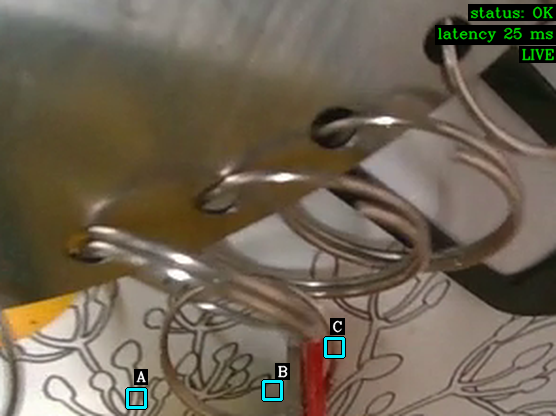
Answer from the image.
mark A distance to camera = 8.8 cm
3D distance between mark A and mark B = 1.6 cm
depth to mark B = 9.2 cm
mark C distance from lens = 8.9 cm
